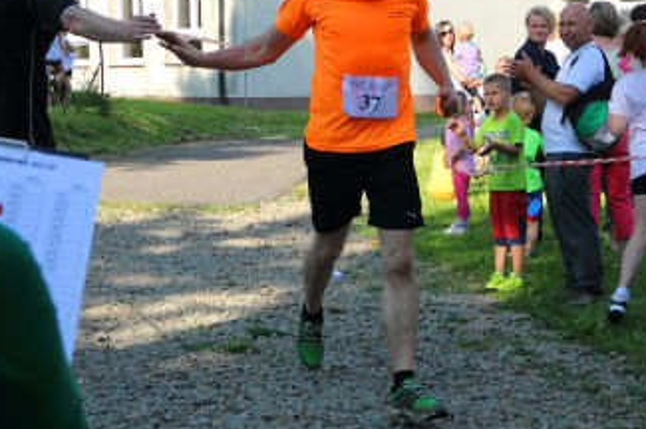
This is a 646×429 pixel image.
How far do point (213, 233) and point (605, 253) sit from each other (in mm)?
3779

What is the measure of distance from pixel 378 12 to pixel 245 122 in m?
18.0

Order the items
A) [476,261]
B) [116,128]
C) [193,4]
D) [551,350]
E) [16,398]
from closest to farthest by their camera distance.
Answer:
1. [16,398]
2. [551,350]
3. [476,261]
4. [116,128]
5. [193,4]

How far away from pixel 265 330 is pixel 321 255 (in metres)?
1.47

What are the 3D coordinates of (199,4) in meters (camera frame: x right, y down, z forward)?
(-2.73, -4.64, 29.74)

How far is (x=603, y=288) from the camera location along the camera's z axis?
900 cm

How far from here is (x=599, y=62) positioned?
866cm

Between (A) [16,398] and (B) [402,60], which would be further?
(B) [402,60]

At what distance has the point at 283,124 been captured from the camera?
24164 mm

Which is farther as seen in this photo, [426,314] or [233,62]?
[426,314]

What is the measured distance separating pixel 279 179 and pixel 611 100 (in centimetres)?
808

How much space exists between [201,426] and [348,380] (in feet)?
3.45

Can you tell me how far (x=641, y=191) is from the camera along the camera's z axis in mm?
8080

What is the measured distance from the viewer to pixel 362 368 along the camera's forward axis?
7.17 metres

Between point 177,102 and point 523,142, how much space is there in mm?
20606

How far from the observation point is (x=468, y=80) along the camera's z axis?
45.1 feet

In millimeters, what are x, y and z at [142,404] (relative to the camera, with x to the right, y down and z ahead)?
(-870, 913, 6520)

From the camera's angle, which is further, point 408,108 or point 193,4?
point 193,4

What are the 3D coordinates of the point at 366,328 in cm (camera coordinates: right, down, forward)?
(27, 70, 824)

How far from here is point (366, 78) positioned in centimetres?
618

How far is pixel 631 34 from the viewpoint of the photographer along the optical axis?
8.15 m

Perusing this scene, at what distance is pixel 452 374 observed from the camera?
277 inches

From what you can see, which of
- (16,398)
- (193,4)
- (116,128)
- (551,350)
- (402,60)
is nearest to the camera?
(16,398)
